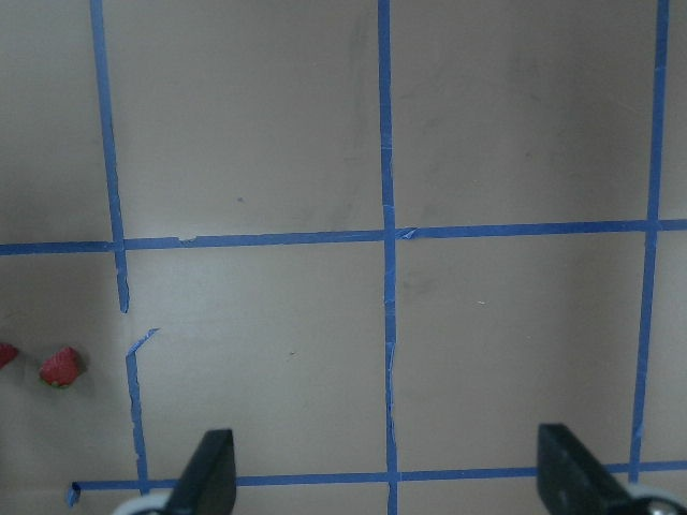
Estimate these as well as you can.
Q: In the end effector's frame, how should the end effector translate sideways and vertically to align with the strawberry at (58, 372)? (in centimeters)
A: left: 26.9 cm, down: 7.2 cm
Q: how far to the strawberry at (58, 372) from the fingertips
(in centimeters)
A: approx. 38.9 cm
